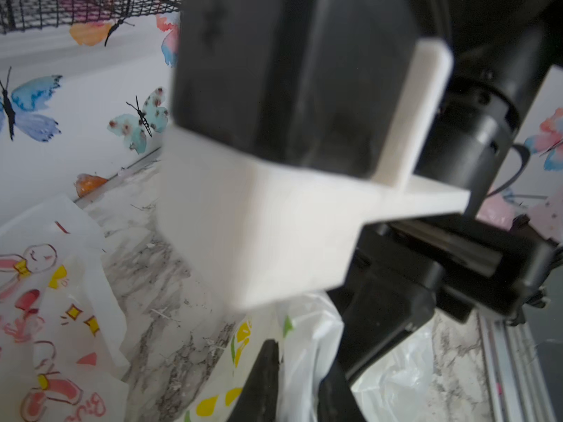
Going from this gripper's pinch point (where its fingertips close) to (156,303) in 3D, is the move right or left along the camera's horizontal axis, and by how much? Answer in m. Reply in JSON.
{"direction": "left", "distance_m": 0.182}

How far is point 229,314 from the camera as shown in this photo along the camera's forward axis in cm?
34.7

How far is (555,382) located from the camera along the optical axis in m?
0.35

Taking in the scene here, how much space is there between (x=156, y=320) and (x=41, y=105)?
1.127ft

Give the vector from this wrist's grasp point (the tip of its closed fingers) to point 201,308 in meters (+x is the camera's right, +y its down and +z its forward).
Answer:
(-0.120, 0.081, 0.254)

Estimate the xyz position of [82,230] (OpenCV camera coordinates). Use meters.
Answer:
(-0.300, 0.029, 0.376)

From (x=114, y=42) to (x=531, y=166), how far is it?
3.228 ft

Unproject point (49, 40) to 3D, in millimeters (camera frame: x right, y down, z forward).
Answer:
(-326, -226, 357)

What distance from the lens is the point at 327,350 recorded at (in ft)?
0.23

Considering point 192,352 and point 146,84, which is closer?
point 192,352

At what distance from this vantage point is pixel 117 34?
43.0 cm

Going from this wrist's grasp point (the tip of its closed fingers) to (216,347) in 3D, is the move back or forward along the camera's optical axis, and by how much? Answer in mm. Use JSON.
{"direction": "forward", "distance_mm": 224}

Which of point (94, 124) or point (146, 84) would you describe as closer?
point (94, 124)

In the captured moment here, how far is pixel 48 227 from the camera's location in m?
0.35

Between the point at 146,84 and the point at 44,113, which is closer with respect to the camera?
the point at 44,113

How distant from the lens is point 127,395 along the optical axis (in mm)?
275

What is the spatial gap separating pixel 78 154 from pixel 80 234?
0.15m

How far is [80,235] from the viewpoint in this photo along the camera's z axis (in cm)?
37.0

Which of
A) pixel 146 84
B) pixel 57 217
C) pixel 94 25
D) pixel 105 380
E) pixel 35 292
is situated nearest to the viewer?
pixel 105 380

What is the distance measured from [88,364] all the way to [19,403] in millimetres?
46

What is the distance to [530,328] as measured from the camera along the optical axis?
1.338 feet

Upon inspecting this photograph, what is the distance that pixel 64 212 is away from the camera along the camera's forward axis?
1.210 feet

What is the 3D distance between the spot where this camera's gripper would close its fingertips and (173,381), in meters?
0.28

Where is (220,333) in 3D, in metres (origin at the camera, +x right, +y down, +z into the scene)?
(-0.083, 0.159, 0.331)

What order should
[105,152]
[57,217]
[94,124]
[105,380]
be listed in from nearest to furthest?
[105,380], [57,217], [94,124], [105,152]

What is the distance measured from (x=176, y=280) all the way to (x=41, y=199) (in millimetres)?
263

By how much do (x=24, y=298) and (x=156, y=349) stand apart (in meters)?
0.15
